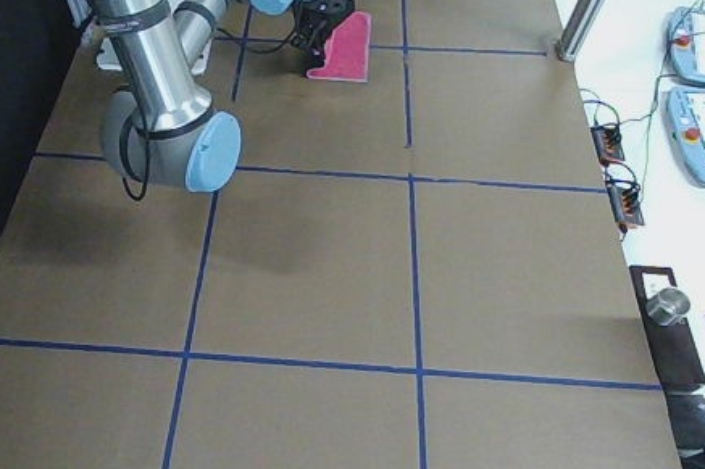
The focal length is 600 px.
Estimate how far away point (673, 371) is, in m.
1.04
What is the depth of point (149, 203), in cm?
119.7
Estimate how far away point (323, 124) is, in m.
1.32
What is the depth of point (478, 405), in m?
0.97
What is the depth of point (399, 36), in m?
1.49
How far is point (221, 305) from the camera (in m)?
1.07
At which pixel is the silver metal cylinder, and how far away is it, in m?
(670, 305), 1.086 m
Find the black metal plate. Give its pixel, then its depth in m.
(678, 361), 1.053 m
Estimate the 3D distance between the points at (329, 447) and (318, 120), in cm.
68.5
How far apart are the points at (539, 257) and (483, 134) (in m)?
0.31
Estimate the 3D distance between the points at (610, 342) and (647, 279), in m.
0.19
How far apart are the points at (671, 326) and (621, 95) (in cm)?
66.1
